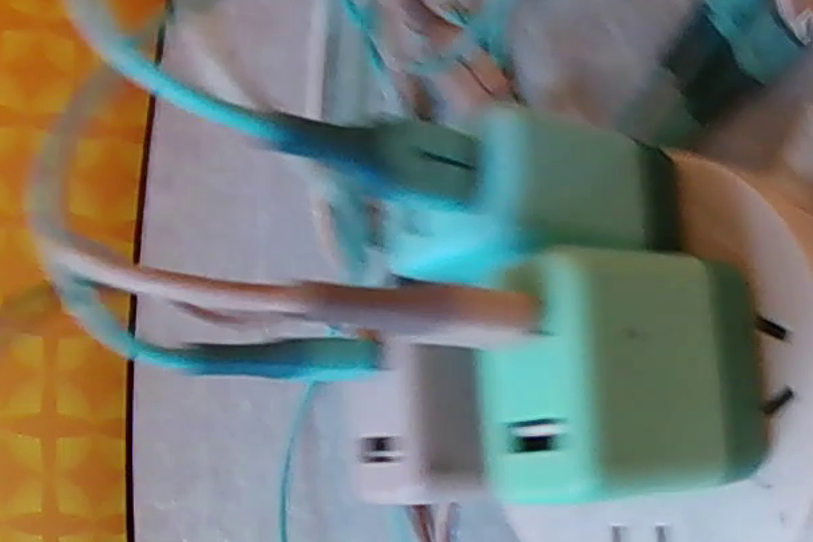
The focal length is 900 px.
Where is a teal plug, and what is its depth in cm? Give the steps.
Location: (633, 392)
Endpoints: (611, 252), (628, 495)
Span in pixels = sqrt((628 - 611)^2 + (495 - 252)^2) = 244 px
True span ≈ 3.8 cm
Distance = focal length * true span / span in pixels = 900 * 3.8 / 244 = 14.0 cm
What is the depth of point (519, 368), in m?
0.144
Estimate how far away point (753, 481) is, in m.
0.160
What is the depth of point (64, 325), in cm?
61.0
